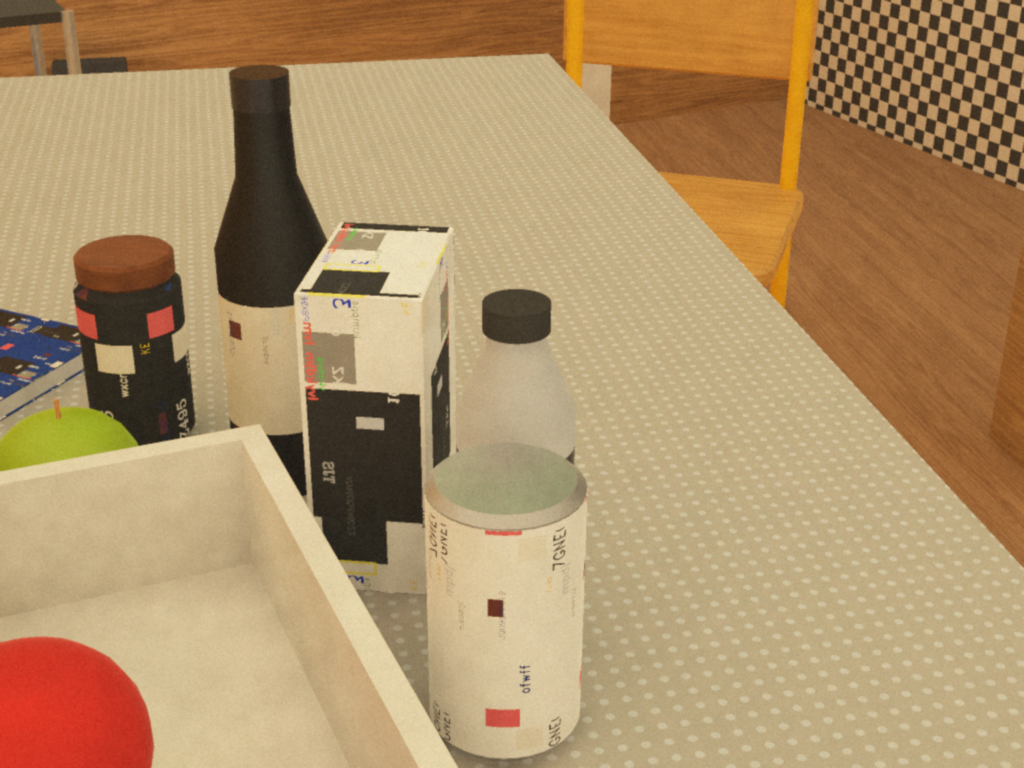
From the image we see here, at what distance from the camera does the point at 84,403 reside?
0.910 metres

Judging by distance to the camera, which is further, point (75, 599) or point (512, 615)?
point (75, 599)

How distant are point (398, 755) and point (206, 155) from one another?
3.066 ft

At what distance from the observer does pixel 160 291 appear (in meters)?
0.816

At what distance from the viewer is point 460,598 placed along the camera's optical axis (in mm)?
582

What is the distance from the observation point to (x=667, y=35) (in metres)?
2.426

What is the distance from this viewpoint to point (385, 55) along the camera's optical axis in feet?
13.011

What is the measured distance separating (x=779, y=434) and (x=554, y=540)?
1.121ft

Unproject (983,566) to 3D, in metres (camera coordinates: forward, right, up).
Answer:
(0.753, 0.243, -0.094)

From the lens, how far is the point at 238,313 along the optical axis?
0.764m

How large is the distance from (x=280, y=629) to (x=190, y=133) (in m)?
0.837

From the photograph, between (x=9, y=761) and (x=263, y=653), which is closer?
(x=9, y=761)

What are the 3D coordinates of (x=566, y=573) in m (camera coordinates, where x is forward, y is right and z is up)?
(0.584, 0.022, -0.076)

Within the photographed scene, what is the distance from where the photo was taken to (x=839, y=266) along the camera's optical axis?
11.120ft

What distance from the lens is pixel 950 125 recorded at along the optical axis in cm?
407.1

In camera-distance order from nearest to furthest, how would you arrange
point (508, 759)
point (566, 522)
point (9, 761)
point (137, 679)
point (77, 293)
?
point (9, 761), point (566, 522), point (508, 759), point (137, 679), point (77, 293)

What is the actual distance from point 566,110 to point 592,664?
0.923 m
